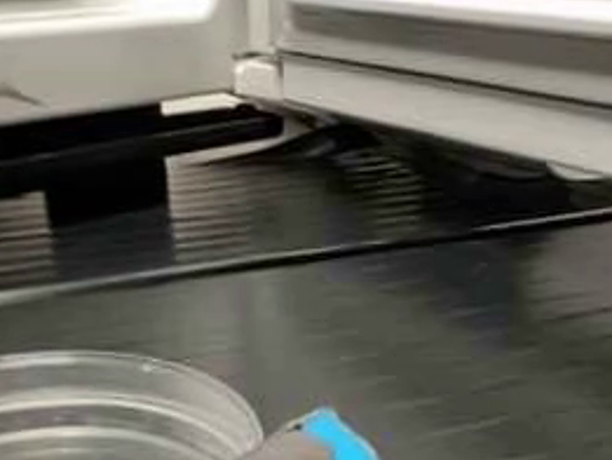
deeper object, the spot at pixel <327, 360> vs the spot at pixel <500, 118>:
the spot at pixel <500, 118>
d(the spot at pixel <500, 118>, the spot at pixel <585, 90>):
38 mm
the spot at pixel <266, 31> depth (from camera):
457 mm
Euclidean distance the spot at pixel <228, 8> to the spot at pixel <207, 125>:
50 mm
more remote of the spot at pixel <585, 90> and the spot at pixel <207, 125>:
the spot at pixel <207, 125>
